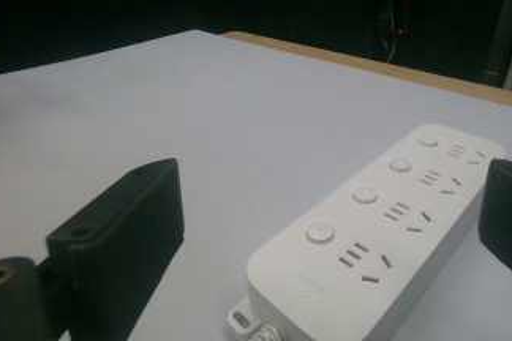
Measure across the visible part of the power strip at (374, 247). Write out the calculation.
True span ~ 7.3 cm
Edge pixels: (333, 193), (415, 301)
Apparent span = sqrt((415 - 333)**2 + (301 - 193)**2) = 136 px
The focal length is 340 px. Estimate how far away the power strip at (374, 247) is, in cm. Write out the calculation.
Distance = focal length * true span / apparent span = 340 * 7.3 / 136 = 18.2 cm
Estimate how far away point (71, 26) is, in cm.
70.7
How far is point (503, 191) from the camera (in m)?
0.079
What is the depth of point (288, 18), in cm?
129.6
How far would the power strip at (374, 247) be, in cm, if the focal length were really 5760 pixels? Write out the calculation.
Distance = focal length * true span / apparent span = 5760 * 7.3 / 136 = 309.2 cm
